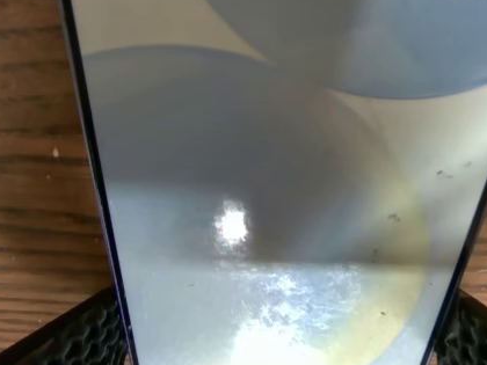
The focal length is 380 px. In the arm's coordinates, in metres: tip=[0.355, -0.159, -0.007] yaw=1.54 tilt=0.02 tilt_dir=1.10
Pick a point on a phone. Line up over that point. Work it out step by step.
Phone: at (302, 175)
Where the gripper would land: (265, 309)
Gap right in the image ~ 0.007 m
Gap up in the image ~ 0.042 m
Image right, in the arm's axes = (cos(yaw), sin(yaw)) = (cos(1.54), sin(1.54)) = (0.031, 1.000)
Image up, in the arm's axes = (-sin(yaw), cos(yaw)) = (-1.000, 0.031)
Move = gap right * image right + gap up * image up = 0.007 * (0.031, 1.000) + 0.042 * (-1.000, 0.031) = (-0.042, 0.008) m
New position = tip + move = (0.355, -0.159) + (-0.042, 0.008) = (0.313, -0.151) m
Length of the move = sqrt((-0.042)**2 + 0.008**2) = 0.043 m
Lined up before the move (within 0.02 m)? 0.043 >= 0.02, so no
